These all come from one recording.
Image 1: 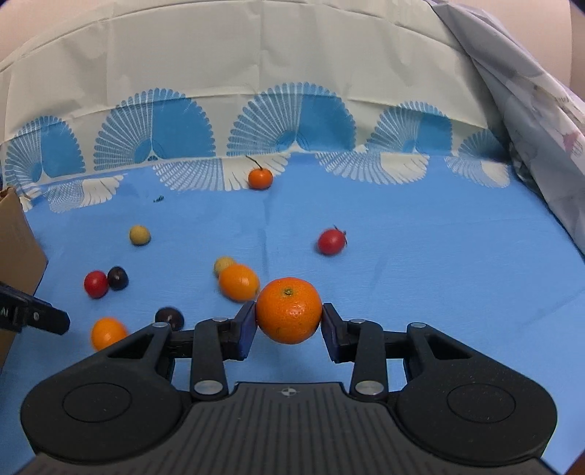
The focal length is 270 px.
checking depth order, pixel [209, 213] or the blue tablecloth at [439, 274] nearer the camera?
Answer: blue tablecloth at [439, 274]
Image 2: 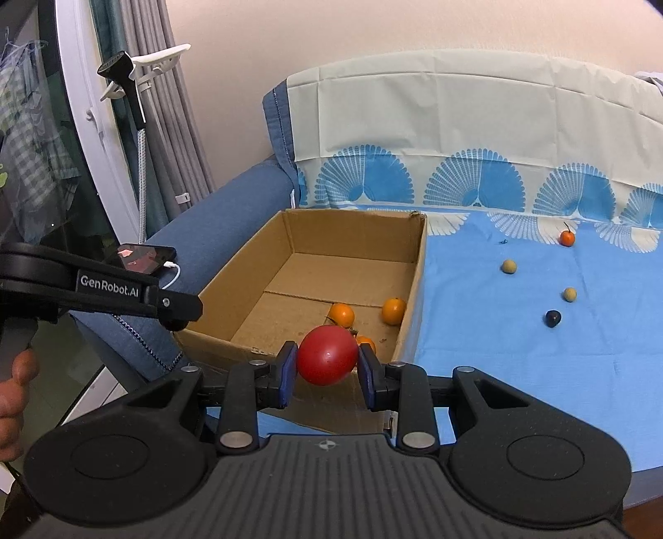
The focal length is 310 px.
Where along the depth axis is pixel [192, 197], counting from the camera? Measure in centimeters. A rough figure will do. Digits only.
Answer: 107
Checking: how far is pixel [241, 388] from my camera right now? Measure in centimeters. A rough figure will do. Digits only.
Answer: 8
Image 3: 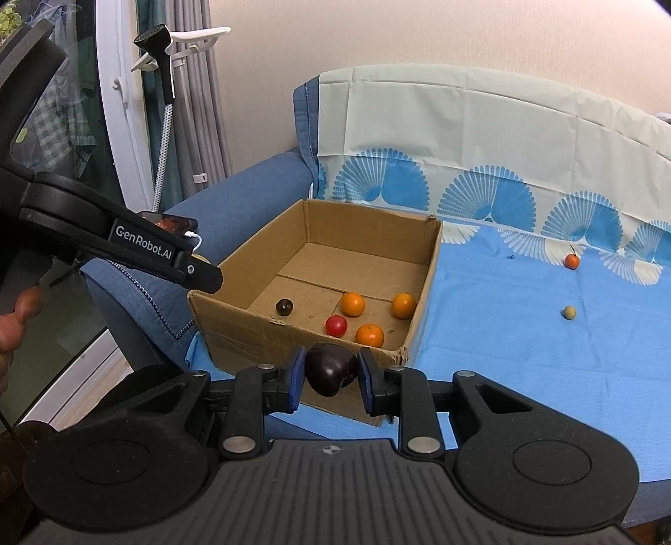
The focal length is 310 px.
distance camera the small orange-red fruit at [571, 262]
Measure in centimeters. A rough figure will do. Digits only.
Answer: 57
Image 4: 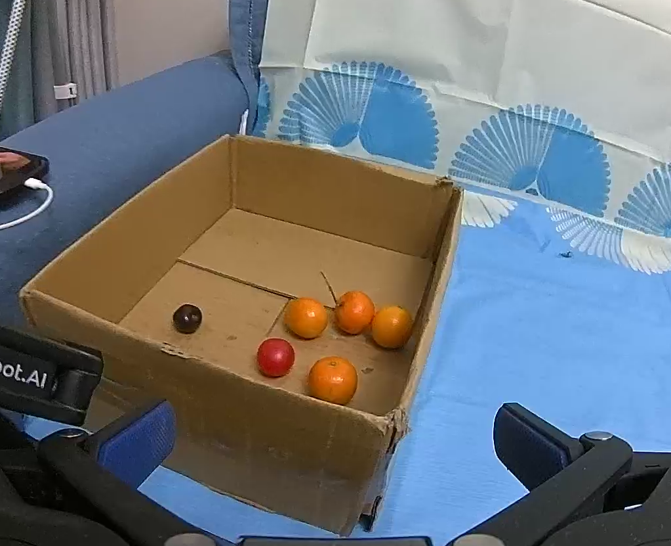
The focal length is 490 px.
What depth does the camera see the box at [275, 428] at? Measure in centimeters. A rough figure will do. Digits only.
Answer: 28
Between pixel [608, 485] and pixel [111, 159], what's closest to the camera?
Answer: pixel [608, 485]
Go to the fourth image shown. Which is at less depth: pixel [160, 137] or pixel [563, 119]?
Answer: pixel [160, 137]
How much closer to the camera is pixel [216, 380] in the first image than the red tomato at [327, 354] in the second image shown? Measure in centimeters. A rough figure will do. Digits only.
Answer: 7
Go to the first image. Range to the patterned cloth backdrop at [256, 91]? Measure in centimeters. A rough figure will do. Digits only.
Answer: 47
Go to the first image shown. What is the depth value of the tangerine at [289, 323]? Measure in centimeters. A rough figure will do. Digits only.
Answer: 12
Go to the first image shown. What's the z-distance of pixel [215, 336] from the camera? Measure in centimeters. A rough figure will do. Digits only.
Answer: 9
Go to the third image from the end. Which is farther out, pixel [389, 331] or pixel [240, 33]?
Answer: pixel [240, 33]
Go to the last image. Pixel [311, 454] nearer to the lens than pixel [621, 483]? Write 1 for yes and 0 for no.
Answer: 0
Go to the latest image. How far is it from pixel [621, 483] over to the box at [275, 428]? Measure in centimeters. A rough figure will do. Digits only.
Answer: 23
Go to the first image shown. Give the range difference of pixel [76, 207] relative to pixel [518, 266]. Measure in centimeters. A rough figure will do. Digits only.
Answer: 10
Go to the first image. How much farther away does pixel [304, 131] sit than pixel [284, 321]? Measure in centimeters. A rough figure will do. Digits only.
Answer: 40
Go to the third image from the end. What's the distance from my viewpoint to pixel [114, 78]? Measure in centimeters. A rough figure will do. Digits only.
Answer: 58
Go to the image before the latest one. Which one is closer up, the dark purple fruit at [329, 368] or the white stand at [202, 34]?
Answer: dark purple fruit
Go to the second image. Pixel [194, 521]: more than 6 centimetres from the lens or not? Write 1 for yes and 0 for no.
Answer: 0
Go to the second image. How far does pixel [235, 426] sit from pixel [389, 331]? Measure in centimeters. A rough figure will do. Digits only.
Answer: 39
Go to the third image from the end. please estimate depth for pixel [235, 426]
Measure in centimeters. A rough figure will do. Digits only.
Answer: 6
